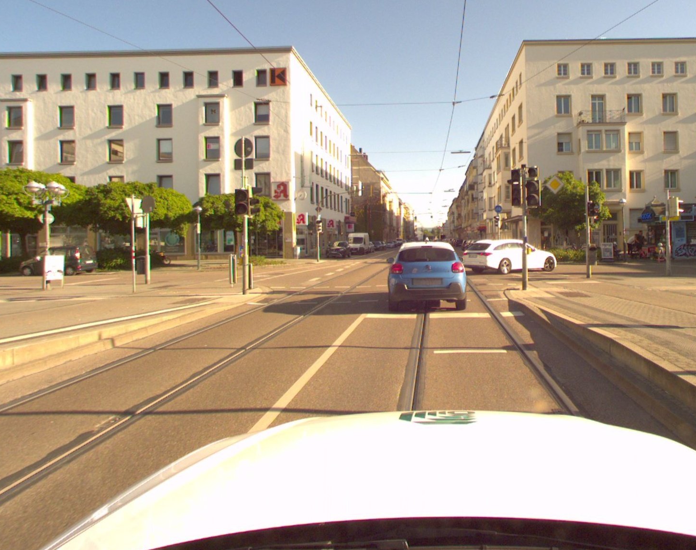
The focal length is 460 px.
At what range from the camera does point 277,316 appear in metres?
10.0

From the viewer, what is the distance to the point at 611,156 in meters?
34.2

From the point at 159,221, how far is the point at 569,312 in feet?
97.2

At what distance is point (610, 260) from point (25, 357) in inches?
1082

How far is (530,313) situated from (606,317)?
1859 millimetres

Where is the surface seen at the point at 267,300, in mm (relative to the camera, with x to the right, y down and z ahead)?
(-2003, 628, 13081)

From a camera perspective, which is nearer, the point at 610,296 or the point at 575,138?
the point at 610,296

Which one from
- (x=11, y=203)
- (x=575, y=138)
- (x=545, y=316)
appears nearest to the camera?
(x=545, y=316)

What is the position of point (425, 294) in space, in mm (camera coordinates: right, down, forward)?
(1613, 390, 9337)

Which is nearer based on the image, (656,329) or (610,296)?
(656,329)

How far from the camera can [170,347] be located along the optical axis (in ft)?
25.1

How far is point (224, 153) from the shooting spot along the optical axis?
40856 millimetres

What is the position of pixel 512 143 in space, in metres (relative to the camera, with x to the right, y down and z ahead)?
(16.48, -12.95, 43.32)

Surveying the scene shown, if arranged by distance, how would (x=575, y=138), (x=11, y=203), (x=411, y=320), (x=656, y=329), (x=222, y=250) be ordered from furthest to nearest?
(x=222, y=250) → (x=575, y=138) → (x=11, y=203) → (x=411, y=320) → (x=656, y=329)

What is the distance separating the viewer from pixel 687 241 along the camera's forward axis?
2573cm

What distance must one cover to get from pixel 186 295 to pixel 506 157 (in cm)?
3852

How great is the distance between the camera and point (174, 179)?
138 feet

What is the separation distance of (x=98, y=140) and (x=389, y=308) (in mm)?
41523

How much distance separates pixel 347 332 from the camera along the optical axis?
25.8ft

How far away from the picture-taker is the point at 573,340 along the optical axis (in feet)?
19.5

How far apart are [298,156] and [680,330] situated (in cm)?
3917

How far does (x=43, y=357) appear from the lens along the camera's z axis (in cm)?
673

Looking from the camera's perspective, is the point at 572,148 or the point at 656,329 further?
the point at 572,148
